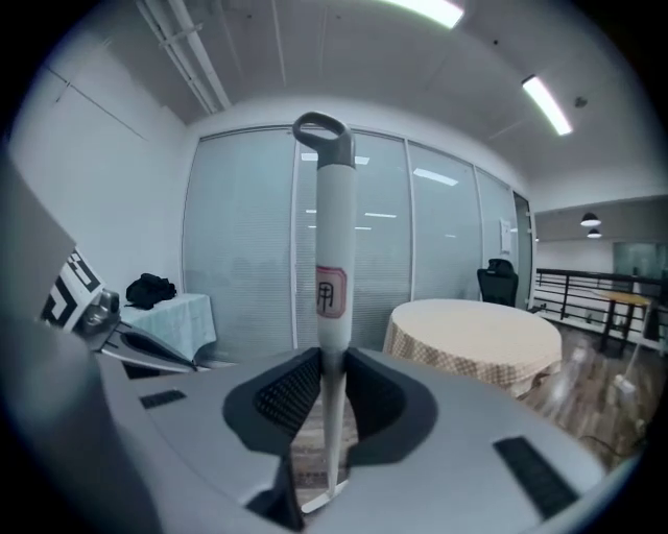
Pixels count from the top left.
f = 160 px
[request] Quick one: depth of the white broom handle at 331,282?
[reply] Somewhere near 0.088 m.
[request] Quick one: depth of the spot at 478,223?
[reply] Somewhere near 1.505 m.
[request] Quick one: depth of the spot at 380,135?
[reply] Somewhere near 1.266 m.
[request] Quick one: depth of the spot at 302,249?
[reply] Somewhere near 1.264 m.
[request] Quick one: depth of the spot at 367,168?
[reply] Somewhere near 1.280 m.
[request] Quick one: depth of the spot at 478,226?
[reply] Somewhere near 1.507 m.
